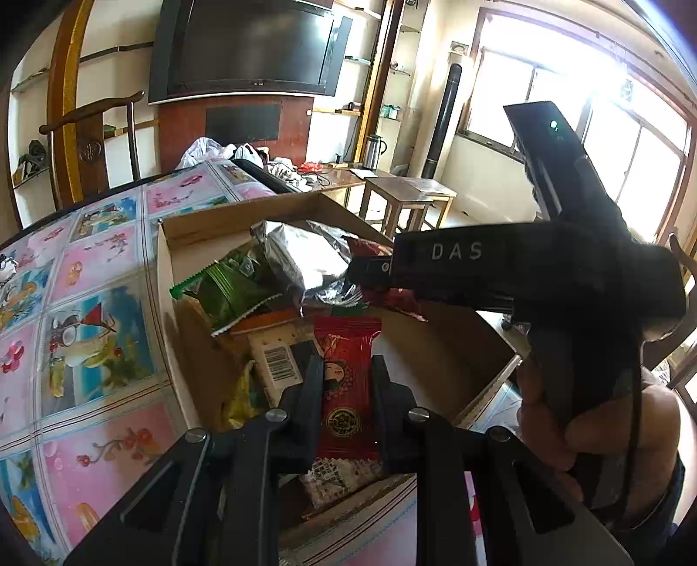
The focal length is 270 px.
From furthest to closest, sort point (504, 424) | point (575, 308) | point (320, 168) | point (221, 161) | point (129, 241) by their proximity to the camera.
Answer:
point (320, 168) → point (221, 161) → point (129, 241) → point (504, 424) → point (575, 308)

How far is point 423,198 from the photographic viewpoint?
4.643 ft

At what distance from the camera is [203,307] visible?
0.159 metres

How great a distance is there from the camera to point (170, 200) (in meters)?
0.352

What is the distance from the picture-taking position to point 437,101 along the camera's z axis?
204.6 centimetres

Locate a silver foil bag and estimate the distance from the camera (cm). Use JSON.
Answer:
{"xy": [296, 256], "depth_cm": 17.1}

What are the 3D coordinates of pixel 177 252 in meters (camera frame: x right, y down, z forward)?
(-0.188, -0.045, 0.252)

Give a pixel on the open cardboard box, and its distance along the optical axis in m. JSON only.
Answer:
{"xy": [204, 221], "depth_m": 0.262}

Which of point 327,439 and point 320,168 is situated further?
point 320,168

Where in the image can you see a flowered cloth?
(86, 270)

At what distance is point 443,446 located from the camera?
63 millimetres

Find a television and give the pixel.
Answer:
(248, 47)

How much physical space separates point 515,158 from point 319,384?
2.970 m

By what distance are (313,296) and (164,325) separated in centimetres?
10.1

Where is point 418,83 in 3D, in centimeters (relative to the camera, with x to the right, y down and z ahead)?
(69.4, -203.1, 193.7)

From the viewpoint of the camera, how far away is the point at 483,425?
0.533 ft

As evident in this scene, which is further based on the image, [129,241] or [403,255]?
[129,241]

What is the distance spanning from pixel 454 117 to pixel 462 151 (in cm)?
45.7

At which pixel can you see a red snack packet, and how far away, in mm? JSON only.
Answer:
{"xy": [346, 392], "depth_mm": 106}

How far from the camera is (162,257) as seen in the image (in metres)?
0.204

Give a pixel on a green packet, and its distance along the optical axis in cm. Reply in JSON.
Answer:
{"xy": [227, 287], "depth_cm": 15.7}

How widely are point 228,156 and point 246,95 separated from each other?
0.470 meters

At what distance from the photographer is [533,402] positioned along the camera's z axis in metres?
0.090
